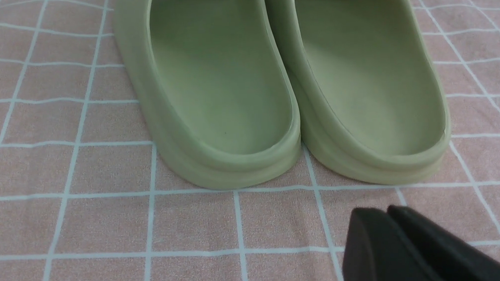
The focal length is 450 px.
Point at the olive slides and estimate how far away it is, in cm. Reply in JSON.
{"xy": [281, 70], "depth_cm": 29.5}
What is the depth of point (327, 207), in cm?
25.7
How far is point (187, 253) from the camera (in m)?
0.23
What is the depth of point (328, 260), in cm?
23.4
